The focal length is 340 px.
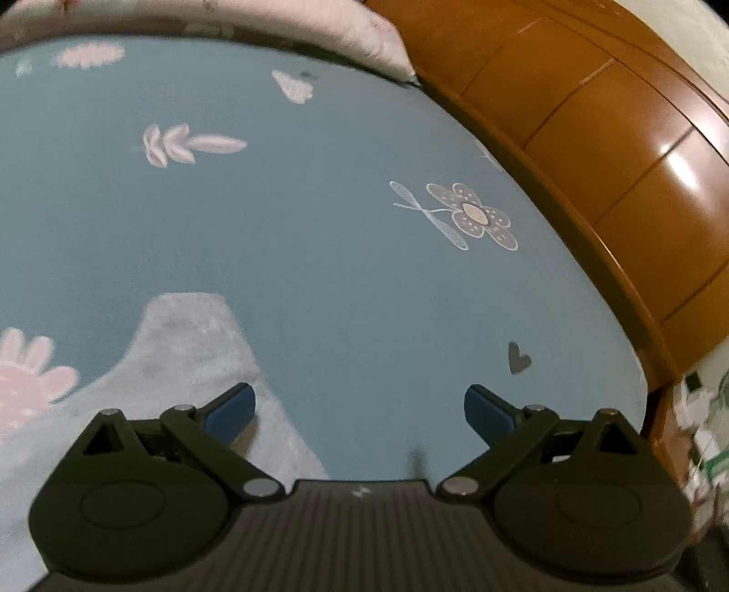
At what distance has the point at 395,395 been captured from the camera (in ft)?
0.762

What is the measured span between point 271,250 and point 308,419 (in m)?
0.134

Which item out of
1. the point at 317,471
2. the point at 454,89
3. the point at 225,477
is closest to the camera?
the point at 225,477

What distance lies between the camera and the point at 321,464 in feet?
0.573

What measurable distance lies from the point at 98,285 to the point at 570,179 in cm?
80.8

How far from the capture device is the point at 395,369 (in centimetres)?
24.6

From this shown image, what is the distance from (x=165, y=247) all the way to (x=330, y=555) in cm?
23.3

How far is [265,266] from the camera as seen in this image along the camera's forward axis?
24.5 cm

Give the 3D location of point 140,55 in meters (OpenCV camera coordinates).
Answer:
(-0.379, -0.432, 0.365)

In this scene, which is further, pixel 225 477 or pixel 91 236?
pixel 91 236

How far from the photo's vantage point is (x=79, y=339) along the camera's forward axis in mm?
149

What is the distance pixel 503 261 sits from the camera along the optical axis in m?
0.430

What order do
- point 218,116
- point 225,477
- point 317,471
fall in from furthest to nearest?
point 218,116, point 317,471, point 225,477

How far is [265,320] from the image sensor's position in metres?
0.220

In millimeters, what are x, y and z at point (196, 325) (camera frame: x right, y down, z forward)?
(-93, 11, 176)

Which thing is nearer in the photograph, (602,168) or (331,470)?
(331,470)

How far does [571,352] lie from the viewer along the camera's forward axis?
38.5 centimetres

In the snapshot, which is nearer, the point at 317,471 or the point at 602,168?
the point at 317,471

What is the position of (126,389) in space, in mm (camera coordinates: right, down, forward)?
(-119, 42, 138)

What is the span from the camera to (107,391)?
132 millimetres

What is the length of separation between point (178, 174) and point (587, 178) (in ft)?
2.434

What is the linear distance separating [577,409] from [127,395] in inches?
16.69

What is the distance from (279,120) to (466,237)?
0.289 meters
